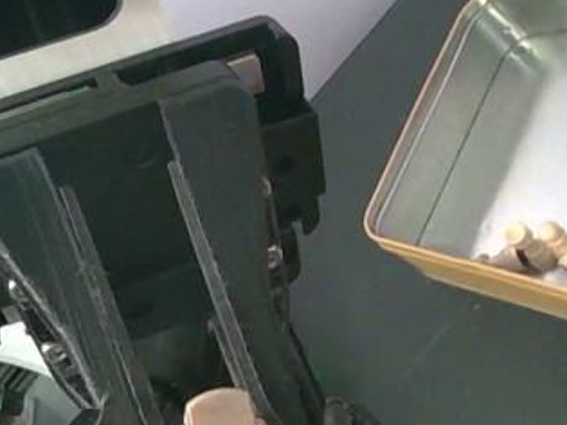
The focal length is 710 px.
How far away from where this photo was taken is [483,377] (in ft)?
1.342

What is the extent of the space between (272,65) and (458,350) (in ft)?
0.986

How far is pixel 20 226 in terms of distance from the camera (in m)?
0.129

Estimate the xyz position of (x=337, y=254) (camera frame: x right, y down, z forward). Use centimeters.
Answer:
(4.0, 3.2, 54.7)

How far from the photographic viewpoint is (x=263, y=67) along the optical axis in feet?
0.565

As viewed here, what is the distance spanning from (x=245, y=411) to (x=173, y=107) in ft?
0.213

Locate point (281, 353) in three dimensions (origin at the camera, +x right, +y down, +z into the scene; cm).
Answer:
(-0.1, 2.4, 12.1)

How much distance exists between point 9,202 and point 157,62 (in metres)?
0.051

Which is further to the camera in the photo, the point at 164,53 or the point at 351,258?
the point at 351,258

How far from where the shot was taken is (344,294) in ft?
1.704

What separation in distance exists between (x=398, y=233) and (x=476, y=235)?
4.7 centimetres

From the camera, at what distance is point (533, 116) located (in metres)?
0.469

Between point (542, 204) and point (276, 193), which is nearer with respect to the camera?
point (276, 193)

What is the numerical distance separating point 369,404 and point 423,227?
119 mm

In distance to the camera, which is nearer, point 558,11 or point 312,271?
point 558,11

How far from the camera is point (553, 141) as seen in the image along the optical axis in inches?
17.63

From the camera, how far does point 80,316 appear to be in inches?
4.80

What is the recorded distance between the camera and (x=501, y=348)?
1.341 feet

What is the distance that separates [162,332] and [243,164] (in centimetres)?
6.9

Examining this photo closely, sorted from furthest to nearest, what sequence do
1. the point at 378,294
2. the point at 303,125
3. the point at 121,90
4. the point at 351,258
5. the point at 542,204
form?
1. the point at 351,258
2. the point at 378,294
3. the point at 542,204
4. the point at 303,125
5. the point at 121,90

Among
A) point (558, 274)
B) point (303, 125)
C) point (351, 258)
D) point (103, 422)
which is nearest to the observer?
point (103, 422)

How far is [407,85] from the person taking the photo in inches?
22.79

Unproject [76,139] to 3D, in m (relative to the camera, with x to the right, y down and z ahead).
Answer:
(-0.043, -0.015, 0.142)
